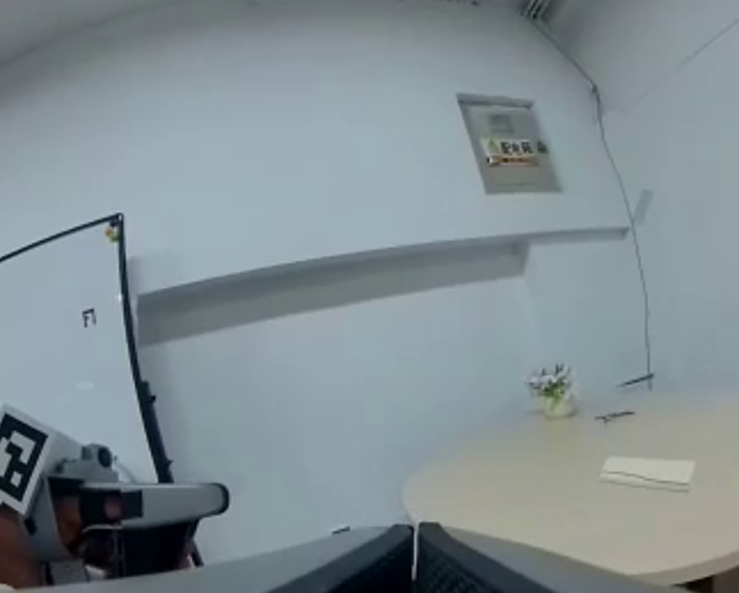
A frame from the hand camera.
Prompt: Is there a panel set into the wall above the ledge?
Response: Yes, there is.

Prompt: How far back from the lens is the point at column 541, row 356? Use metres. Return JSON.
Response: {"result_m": 1.50}

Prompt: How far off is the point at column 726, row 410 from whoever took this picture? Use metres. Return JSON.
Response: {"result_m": 0.55}

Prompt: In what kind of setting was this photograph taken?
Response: The photograph was taken indoors, in a room with plain, pale walls.

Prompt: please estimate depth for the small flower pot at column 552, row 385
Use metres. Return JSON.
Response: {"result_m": 0.98}

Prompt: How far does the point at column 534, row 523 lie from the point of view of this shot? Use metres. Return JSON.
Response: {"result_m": 0.41}

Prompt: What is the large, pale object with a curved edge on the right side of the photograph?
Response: It is a table with a light wood-coloured top.

